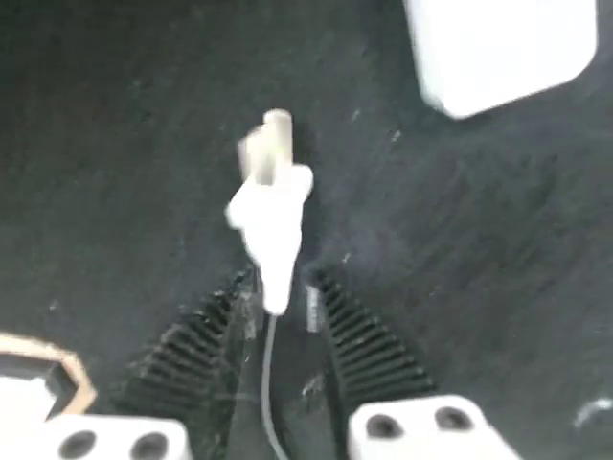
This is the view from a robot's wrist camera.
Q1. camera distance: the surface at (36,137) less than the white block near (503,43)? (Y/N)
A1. N.

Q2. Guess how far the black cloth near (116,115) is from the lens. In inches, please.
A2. Around 4.3 inches.

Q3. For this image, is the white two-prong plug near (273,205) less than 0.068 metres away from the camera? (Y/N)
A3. N.

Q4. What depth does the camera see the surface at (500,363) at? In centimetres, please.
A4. Around 14.7 centimetres.

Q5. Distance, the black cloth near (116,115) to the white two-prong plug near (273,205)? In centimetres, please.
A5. Around 4.5 centimetres.

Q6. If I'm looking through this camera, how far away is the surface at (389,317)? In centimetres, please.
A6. Around 13.7 centimetres.

